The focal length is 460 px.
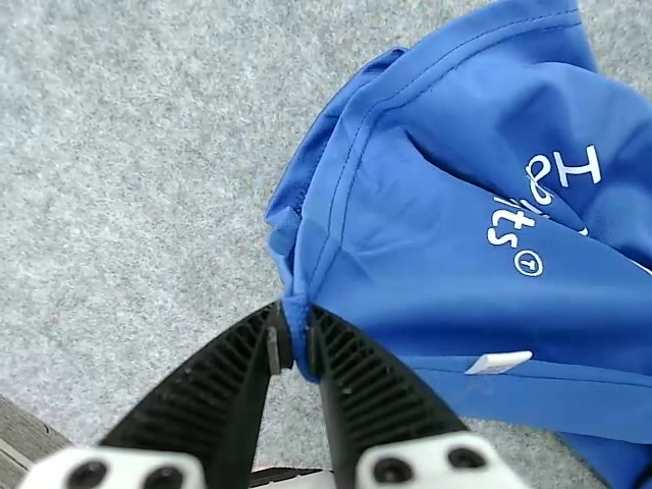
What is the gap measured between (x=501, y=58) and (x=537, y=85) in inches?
0.72

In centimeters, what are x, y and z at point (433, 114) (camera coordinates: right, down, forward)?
(4.9, -5.1, 18.9)

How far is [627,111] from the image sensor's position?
18.1 centimetres

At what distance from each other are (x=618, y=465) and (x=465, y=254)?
14.4cm

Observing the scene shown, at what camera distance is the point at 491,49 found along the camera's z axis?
7.33 inches

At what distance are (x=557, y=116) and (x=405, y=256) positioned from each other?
0.08 meters

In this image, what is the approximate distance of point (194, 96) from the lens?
0.21 m

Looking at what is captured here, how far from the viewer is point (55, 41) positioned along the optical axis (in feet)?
0.69

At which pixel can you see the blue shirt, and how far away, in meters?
[458, 203], 0.196 meters

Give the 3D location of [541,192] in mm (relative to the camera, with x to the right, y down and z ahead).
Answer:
(96, -20, 196)

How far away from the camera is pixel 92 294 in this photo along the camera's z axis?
237 mm

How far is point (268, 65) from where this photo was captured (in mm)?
211

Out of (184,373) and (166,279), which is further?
(166,279)

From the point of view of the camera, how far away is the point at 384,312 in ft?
0.63

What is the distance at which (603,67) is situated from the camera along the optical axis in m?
0.21

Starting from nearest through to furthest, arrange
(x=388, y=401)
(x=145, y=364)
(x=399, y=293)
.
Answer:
(x=388, y=401), (x=399, y=293), (x=145, y=364)

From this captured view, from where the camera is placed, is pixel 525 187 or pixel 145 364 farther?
pixel 145 364

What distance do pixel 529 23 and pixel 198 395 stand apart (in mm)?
185
